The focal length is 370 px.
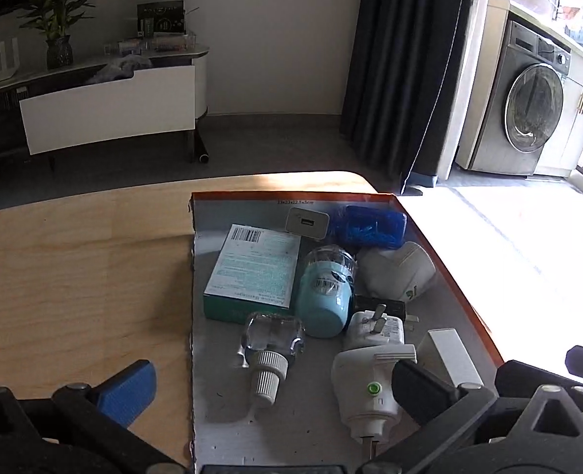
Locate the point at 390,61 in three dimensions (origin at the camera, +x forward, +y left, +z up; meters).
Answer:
(1.272, -0.380, 0.683)

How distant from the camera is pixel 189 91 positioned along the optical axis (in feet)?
3.623

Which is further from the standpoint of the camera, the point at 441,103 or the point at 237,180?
the point at 441,103

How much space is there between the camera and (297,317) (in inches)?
11.38

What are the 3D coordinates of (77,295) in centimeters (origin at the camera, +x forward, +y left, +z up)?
(30.2, 20.2, -5.1)

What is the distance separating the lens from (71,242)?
1.197 ft

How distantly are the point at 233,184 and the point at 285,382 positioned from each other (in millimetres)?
304

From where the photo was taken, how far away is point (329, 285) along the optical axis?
0.937ft

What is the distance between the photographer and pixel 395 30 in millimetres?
1204

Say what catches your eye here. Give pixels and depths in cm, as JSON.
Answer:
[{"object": "shallow cardboard tray", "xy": [228, 415], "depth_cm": 22.9}, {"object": "wooden table", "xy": [55, 287], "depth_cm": 30.7}, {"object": "dark curtain", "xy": [404, 66], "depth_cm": 122.4}, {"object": "white box", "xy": [449, 355], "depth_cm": 22.4}, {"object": "TV console", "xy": [105, 100], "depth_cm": 101.1}, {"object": "white cap", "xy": [267, 376], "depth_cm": 23.8}]

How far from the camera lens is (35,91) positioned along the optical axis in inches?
38.40

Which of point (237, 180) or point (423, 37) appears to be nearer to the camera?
point (237, 180)

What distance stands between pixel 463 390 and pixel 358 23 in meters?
1.694

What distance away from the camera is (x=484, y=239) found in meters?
1.239

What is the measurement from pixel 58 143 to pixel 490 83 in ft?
5.724

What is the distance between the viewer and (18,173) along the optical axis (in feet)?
4.068

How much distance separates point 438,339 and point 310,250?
0.514 ft

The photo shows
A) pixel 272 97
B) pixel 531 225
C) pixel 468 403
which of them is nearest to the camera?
pixel 468 403
